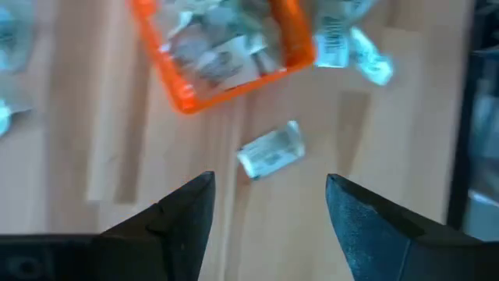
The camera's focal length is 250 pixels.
Aligning the claw with the orange tray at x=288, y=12 in the gripper's frame takes two centimetres to the right and eight centimetres up.
The remaining forward travel before the fingers are even with the orange tray is thirteen centimetres.
